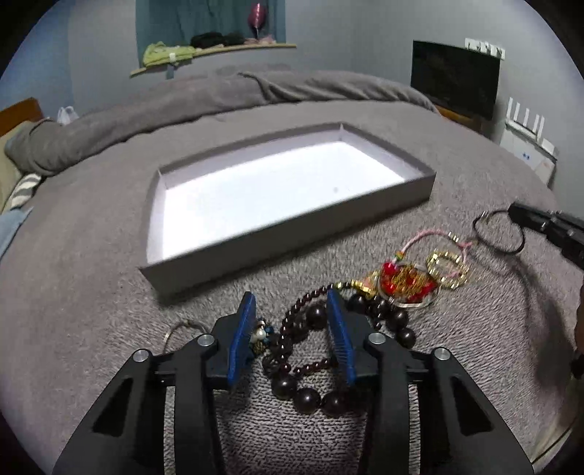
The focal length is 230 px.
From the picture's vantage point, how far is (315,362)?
113 mm

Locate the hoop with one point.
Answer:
(498, 234)

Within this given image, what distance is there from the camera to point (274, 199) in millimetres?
237

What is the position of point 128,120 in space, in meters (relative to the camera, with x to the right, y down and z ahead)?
(-0.520, -0.386, 0.493)

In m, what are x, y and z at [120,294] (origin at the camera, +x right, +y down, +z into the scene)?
(-0.152, 0.047, 0.153)

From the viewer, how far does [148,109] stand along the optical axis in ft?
1.67

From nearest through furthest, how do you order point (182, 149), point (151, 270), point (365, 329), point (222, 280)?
point (365, 329) → point (151, 270) → point (222, 280) → point (182, 149)

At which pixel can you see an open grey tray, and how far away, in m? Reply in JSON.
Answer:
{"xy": [292, 234], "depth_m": 0.164}

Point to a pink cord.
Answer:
(425, 233)

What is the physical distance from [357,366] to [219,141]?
0.43 metres

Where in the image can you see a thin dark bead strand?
(284, 330)

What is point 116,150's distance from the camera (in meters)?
0.46

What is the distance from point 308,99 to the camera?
620mm

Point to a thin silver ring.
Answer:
(183, 327)

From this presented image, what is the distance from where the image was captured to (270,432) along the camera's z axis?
8.2 cm

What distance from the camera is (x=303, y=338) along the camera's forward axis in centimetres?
12.8

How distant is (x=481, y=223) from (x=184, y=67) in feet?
7.62

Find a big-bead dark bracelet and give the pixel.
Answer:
(307,398)

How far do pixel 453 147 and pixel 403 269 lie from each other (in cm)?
41.5

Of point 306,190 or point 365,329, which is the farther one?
point 306,190

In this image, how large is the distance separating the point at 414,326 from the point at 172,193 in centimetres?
29.9

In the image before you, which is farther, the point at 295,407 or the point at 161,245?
the point at 161,245

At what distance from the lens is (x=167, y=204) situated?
0.803 feet
